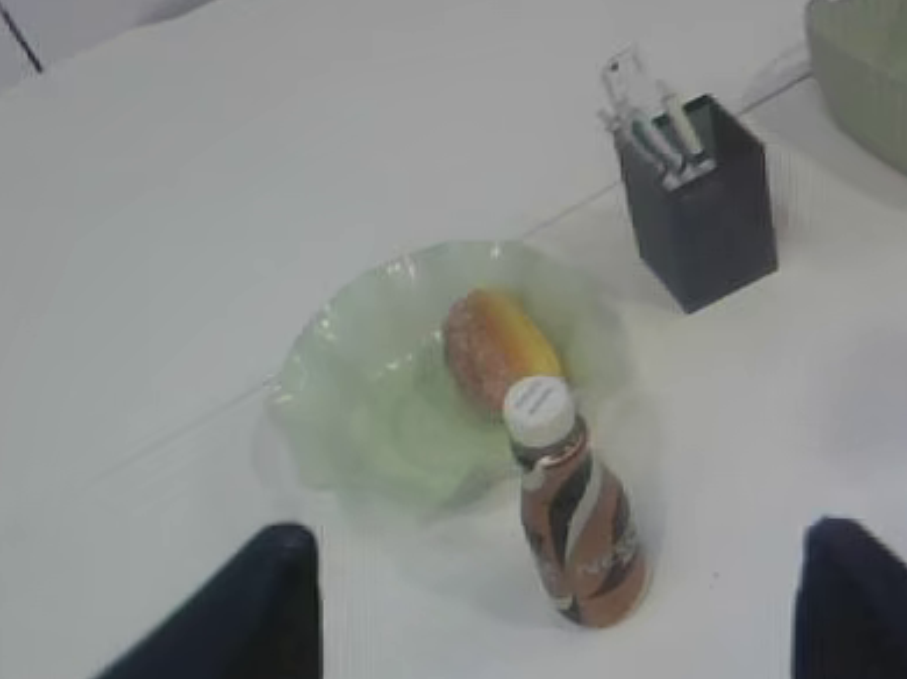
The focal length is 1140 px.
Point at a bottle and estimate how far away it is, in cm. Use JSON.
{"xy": [575, 508], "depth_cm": 55.3}
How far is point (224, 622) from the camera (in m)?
0.10
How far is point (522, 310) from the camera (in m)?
0.74
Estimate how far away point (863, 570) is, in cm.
10.4
